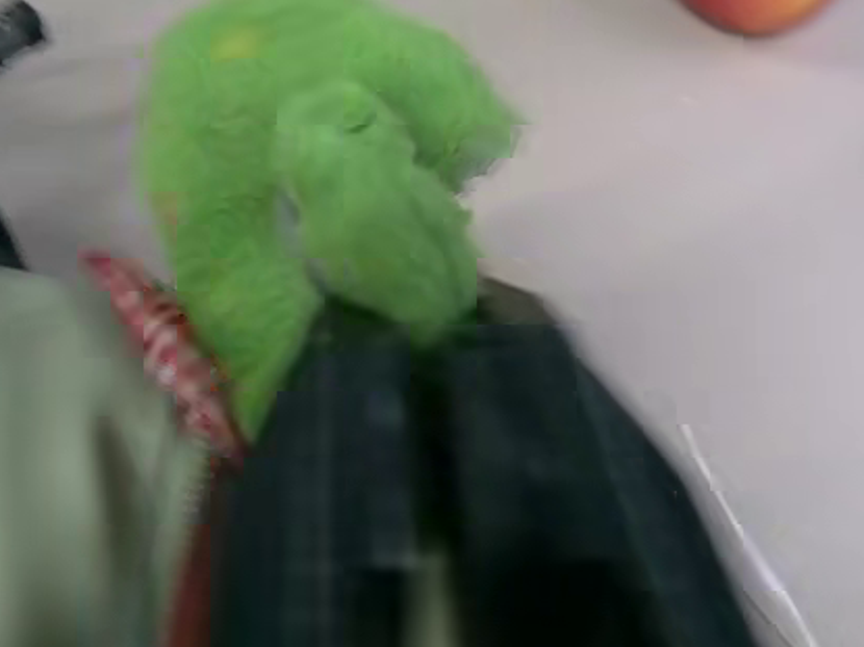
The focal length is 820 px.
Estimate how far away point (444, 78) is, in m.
0.097
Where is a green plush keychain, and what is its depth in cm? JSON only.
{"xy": [317, 130], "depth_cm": 8.8}
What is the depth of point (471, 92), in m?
0.098
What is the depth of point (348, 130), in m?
0.088
